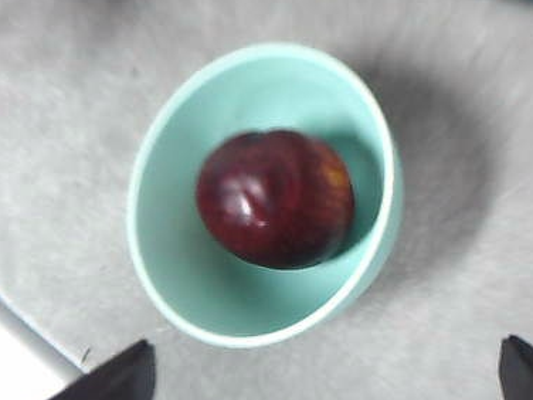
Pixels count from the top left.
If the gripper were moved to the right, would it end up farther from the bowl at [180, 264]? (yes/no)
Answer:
Yes.
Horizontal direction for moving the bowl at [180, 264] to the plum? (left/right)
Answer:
Right.
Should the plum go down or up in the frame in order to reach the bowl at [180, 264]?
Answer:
Down.
